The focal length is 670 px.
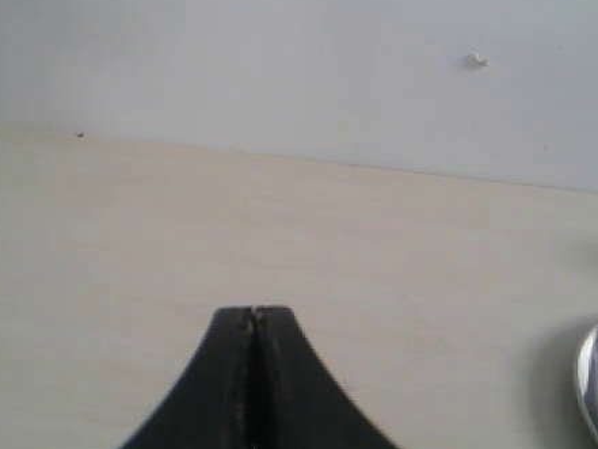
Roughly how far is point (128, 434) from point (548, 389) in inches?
10.22

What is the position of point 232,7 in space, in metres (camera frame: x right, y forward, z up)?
(-0.063, 0.625, 0.208)

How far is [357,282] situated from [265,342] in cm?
42.6

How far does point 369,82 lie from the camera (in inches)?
26.07

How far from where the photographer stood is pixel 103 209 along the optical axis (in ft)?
1.91

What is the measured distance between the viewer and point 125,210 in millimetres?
582

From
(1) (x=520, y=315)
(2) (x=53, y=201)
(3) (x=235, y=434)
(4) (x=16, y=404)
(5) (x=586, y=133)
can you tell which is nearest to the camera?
(3) (x=235, y=434)

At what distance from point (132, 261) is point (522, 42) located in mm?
410

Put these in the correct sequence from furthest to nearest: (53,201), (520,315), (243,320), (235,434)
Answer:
1. (53,201)
2. (520,315)
3. (243,320)
4. (235,434)

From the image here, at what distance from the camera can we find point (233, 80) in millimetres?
667

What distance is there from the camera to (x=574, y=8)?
61.5 cm

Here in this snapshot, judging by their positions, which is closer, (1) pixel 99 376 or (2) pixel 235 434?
(2) pixel 235 434

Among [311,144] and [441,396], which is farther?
[311,144]

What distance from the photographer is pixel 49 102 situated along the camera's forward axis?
69.1cm

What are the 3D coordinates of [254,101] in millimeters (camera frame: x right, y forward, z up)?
(-46, 679, 127)

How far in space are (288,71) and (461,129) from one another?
184mm

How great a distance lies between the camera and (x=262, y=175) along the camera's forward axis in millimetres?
673

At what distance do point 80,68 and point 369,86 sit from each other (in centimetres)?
29.6

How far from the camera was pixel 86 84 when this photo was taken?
0.68m

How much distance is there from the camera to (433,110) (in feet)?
2.21

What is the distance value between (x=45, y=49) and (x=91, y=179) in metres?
0.15

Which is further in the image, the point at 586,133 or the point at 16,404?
the point at 586,133

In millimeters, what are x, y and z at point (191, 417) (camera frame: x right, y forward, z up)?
(-13, 82, -23)
